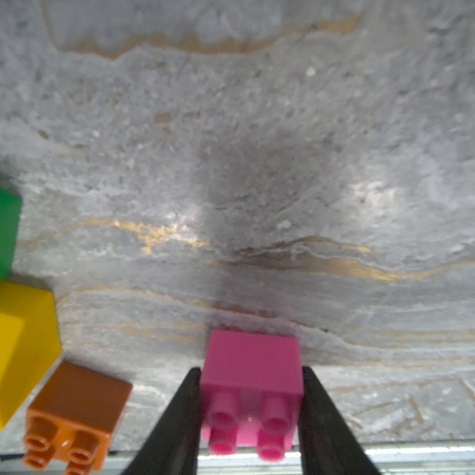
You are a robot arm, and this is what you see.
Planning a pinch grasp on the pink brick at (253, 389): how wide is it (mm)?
31
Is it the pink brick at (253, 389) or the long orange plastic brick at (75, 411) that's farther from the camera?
long orange plastic brick
